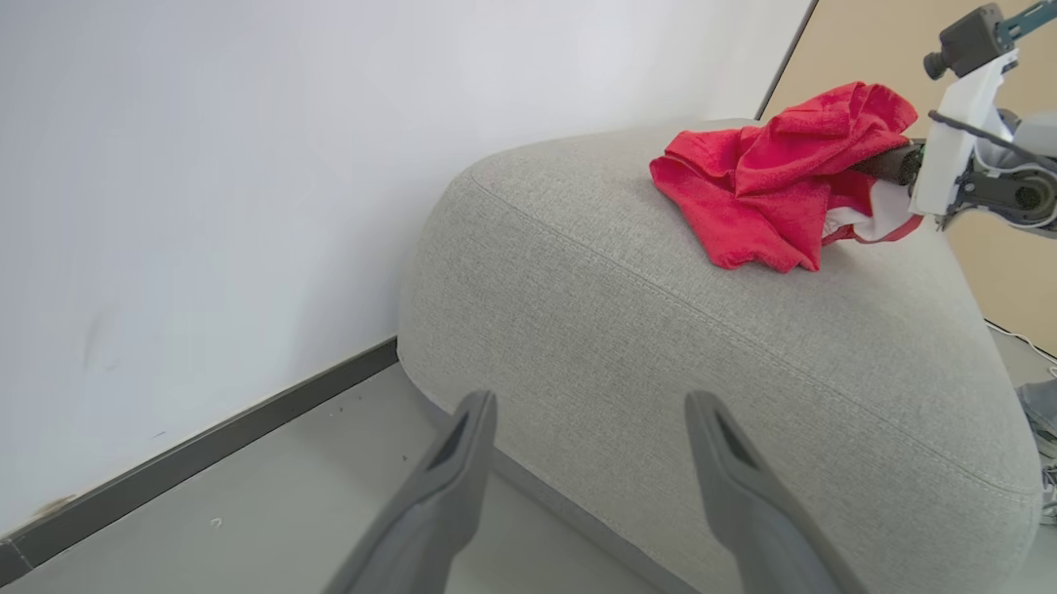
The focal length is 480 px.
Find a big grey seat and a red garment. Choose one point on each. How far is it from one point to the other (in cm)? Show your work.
Big grey seat: at (573, 310), depth ~ 36.4 cm
Red garment: at (772, 198), depth ~ 35.4 cm
Offset in the image plane ~ 17.0 cm
Depth offset = 36.4 - 35.4 = 1.0 cm
Distance = sqrt(offset in the image plane**2 + depth offset**2) = sqrt(17.0**2 + 1.0**2) = 17.0 cm
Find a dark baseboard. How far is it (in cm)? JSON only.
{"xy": [308, 391], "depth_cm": 53.1}
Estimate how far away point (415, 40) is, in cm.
40.0
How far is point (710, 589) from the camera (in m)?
0.397
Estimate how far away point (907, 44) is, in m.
1.351
